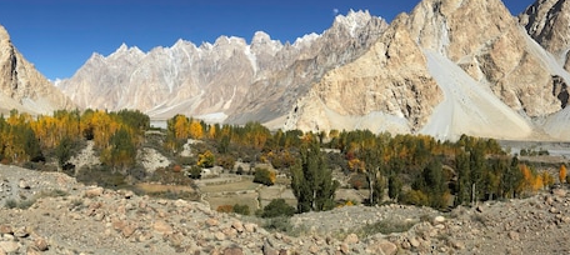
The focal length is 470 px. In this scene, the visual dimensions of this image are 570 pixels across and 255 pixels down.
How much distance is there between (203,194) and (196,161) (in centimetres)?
1790

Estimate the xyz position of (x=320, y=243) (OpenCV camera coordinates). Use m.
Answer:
(1.10, 3.65, 15.03)

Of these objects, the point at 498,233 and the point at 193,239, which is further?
the point at 498,233

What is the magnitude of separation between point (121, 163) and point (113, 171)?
1.60 meters

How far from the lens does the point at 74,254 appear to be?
11.0 metres

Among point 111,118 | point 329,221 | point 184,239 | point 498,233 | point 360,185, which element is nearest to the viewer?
point 184,239

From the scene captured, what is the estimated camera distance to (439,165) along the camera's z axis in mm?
47374

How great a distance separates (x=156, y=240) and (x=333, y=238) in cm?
586

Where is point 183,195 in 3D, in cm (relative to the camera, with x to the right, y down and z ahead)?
(-851, 568, 3880)

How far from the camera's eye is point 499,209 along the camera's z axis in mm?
18401

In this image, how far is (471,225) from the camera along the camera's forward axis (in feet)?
56.0

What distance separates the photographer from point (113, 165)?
168 feet

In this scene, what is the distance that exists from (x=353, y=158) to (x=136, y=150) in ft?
107

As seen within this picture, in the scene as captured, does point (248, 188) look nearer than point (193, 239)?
No

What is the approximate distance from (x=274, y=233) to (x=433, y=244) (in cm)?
521

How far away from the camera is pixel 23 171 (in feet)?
98.9

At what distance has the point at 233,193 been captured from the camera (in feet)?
157

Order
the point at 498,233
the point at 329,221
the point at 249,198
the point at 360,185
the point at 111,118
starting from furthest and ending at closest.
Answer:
the point at 111,118, the point at 360,185, the point at 249,198, the point at 329,221, the point at 498,233

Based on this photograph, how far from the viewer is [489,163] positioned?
65974 millimetres

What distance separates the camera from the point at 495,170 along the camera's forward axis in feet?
164

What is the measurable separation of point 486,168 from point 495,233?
3541 cm

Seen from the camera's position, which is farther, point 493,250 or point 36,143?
point 36,143

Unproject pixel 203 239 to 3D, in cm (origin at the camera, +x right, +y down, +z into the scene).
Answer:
(-240, 327, 1368)
